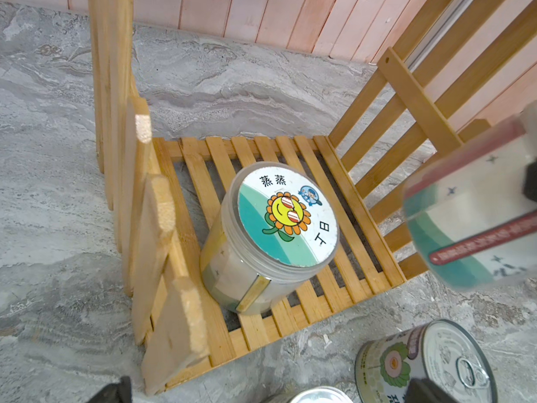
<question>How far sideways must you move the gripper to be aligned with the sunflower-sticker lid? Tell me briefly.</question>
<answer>From here, 11 mm right.</answer>
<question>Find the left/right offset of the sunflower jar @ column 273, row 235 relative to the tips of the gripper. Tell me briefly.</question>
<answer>Should be 3 mm right.</answer>
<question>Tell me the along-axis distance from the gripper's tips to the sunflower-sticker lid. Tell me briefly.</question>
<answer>114 mm more.</answer>
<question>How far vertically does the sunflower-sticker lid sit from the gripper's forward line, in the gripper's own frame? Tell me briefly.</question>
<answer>Around 7 mm up, I think.</answer>
